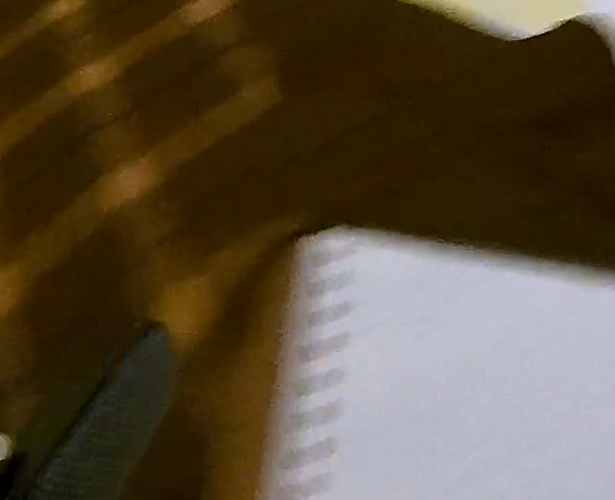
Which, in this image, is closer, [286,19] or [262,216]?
[262,216]

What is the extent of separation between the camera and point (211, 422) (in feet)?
0.582

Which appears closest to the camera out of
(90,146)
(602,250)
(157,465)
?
(157,465)

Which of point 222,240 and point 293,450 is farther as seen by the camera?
point 222,240

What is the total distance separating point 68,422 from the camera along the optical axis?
0.267 ft

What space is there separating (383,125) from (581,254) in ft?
0.313

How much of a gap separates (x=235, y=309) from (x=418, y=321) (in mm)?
61

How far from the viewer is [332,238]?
0.213 m

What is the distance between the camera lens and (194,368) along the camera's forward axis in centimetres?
18.7

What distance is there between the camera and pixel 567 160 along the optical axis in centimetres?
22.4

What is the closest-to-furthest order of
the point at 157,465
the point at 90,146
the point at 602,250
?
the point at 157,465 < the point at 602,250 < the point at 90,146

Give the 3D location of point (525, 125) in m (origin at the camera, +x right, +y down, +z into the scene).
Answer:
(0.093, -0.053, 0.236)

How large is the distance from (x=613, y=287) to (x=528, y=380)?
0.051 metres

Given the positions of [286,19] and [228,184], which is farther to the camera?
[286,19]

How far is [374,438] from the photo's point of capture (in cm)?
17.2

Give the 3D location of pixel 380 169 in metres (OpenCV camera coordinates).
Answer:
(0.028, -0.031, 0.227)

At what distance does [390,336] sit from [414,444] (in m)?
0.038

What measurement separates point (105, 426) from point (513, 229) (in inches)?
6.57

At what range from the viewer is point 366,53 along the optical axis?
0.850 ft

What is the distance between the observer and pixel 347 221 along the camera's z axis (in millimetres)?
217

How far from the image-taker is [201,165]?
231 millimetres

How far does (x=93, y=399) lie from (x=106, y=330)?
0.366 ft

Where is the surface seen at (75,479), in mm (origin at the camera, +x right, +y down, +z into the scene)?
(-36, 35, 79)
